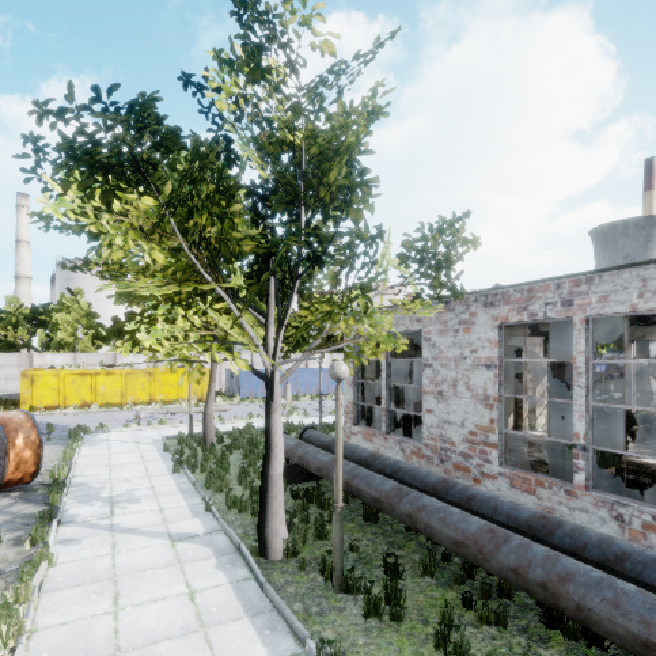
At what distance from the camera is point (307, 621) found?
5.59m

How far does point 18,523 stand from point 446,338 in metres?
10.5

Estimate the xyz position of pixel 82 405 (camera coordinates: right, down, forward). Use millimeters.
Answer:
(-16327, 5260, 28840)

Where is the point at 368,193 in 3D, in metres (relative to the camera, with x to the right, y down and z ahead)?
(0.54, -1.74, 5.84)

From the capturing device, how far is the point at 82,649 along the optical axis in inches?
199

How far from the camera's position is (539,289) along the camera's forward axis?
340 inches

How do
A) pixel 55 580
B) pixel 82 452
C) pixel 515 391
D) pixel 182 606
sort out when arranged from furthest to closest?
pixel 515 391 → pixel 82 452 → pixel 55 580 → pixel 182 606

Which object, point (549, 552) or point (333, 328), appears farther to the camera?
point (333, 328)

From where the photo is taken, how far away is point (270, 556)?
7361 millimetres

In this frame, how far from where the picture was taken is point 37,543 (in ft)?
26.5

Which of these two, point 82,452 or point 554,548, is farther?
point 82,452

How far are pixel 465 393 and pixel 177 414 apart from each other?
65.7 ft

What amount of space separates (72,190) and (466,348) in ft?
27.6

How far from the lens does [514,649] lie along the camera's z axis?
4983 mm

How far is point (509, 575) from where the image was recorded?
16.3 feet

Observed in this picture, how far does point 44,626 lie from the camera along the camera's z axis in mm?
5529

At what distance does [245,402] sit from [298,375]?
5700mm

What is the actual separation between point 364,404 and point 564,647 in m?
9.74

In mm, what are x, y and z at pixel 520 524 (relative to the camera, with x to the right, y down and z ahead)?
(2792, 2867, 6068)

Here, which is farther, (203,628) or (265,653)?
(203,628)

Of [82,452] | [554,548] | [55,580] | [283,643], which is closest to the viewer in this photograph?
[283,643]

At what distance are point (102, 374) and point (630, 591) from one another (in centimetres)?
3134

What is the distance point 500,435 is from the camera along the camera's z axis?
30.8ft
